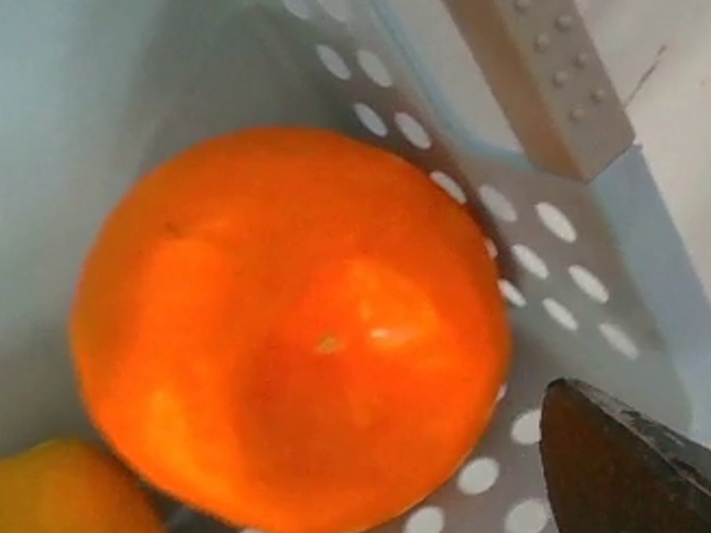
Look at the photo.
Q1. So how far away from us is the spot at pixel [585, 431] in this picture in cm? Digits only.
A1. 13.0

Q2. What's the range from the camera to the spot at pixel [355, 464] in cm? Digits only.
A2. 17.0

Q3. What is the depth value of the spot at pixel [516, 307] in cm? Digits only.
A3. 20.0

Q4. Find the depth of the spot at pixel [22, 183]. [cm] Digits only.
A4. 18.4

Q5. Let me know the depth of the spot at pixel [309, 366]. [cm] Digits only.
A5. 16.2

